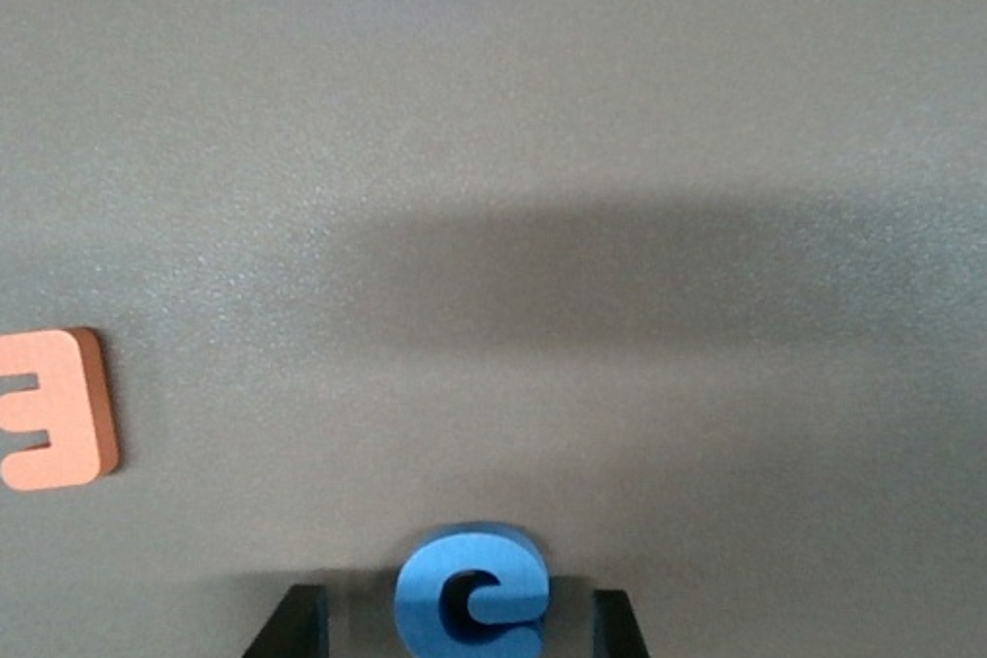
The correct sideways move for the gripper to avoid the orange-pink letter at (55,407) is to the right.
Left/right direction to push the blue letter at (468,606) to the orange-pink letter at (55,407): left.
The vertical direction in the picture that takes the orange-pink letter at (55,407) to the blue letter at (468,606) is down.
